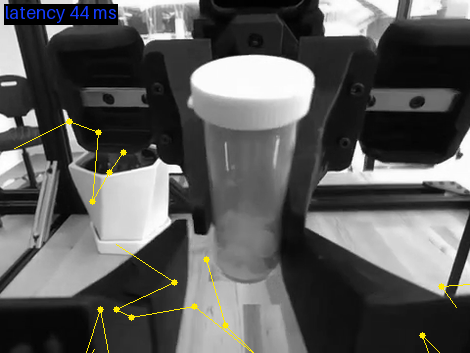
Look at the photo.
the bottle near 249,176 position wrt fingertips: right 0.1 cm / up 2.6 cm / back 1.6 cm
